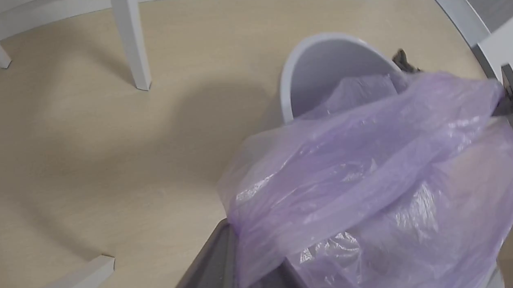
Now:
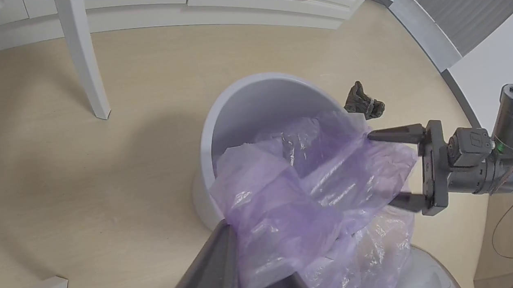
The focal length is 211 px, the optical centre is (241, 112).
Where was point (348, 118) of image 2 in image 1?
[408, 81]
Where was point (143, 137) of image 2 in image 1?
[187, 107]
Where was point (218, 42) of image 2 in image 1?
[255, 11]
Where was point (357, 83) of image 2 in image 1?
[399, 51]
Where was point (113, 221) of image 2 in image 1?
[160, 194]
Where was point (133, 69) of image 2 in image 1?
[171, 38]
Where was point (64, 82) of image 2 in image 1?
[100, 55]
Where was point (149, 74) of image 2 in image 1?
[188, 43]
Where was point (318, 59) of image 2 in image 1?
[354, 28]
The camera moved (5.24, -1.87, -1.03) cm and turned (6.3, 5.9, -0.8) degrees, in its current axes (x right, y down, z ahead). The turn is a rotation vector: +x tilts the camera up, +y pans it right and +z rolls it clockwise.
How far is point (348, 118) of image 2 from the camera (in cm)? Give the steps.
Same point in image 1: (408, 81)
Lens distortion: too large to triangulate
Estimated depth ≈ 26.9 cm
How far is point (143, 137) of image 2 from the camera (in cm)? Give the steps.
Same point in image 1: (187, 107)
Lens distortion: too large to triangulate
Estimated depth ≈ 40.5 cm
